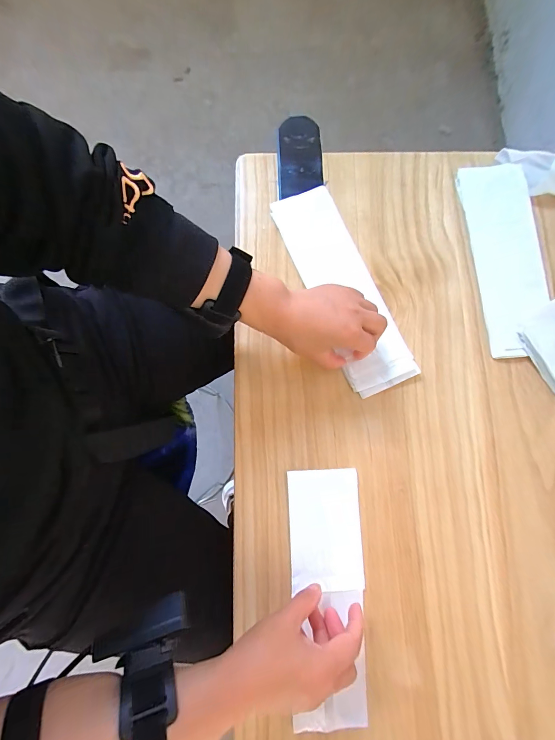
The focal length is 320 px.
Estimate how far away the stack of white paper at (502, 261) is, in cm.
40.2
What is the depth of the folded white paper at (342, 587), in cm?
34.5
